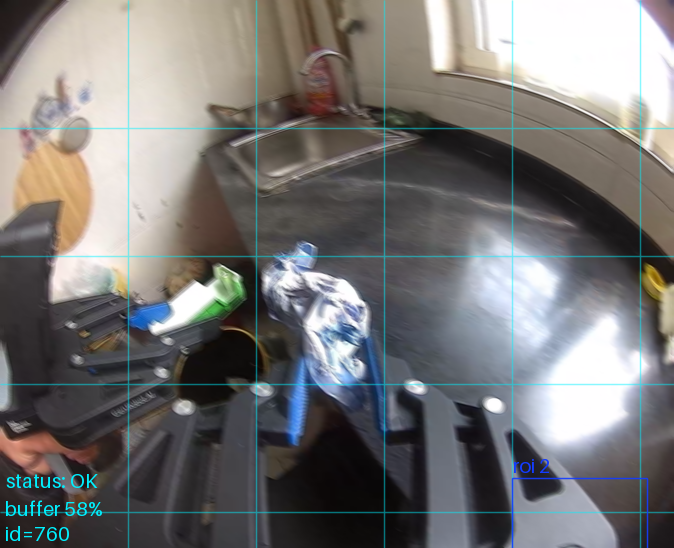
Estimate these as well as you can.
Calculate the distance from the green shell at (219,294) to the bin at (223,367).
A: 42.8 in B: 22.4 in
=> B
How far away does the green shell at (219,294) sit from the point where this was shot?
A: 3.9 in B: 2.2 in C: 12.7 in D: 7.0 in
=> D
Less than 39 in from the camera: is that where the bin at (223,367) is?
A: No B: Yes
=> B
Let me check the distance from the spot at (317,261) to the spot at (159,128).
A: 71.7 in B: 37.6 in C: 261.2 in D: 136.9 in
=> B
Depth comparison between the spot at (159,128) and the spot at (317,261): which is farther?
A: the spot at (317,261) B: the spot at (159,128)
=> B
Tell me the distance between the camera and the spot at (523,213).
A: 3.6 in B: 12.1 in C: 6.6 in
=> B
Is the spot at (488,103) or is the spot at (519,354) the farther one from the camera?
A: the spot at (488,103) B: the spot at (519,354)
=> A
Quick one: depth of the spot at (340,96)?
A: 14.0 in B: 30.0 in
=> B
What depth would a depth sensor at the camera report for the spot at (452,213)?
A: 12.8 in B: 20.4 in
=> A
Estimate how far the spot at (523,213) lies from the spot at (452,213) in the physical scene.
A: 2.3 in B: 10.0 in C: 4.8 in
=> C
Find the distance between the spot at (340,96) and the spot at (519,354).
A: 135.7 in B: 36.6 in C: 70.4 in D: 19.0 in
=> B
